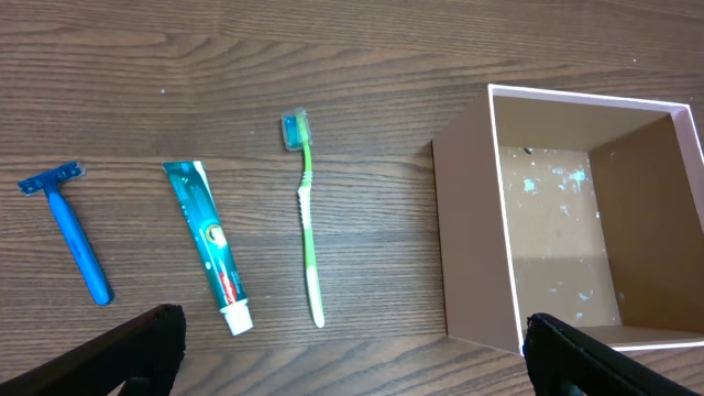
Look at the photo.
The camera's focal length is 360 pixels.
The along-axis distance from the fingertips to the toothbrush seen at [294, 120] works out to 244 mm.
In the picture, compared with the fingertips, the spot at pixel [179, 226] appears higher.
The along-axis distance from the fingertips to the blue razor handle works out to 145 mm.
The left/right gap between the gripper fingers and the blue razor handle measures 199 mm to the left.
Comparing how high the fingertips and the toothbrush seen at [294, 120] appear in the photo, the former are lower.
